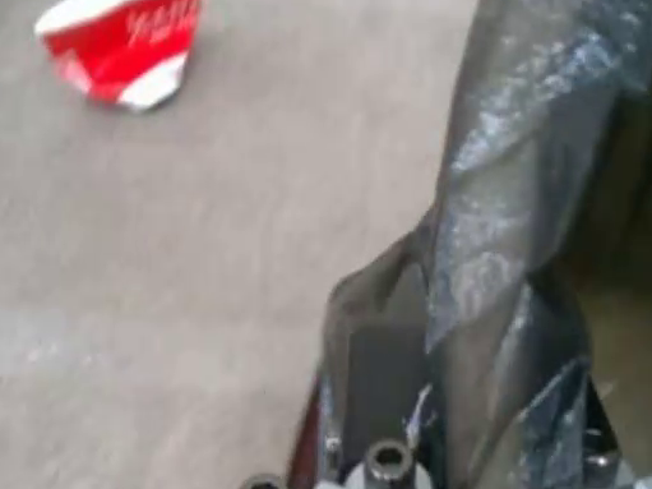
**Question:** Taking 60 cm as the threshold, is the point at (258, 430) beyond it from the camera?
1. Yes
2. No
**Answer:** 2.

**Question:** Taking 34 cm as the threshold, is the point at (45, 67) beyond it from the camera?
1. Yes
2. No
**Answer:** 1.

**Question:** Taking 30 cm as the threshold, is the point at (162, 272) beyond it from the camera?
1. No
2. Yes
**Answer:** 2.

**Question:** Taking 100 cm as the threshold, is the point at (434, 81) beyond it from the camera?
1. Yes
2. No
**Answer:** 2.

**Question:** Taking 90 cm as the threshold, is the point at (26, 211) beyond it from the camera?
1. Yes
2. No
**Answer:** 2.

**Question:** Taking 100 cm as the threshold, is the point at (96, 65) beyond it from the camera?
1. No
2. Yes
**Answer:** 1.

